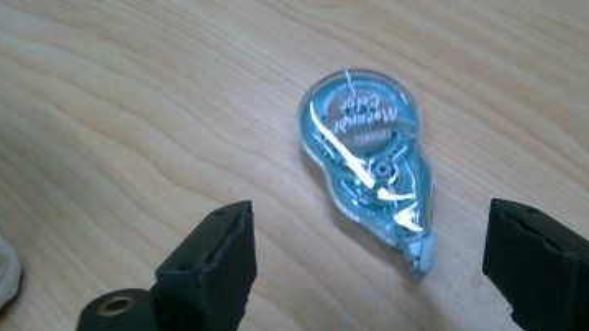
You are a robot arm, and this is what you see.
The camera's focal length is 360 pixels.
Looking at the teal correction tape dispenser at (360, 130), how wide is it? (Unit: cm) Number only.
4.0
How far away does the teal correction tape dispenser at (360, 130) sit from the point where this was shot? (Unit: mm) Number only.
141
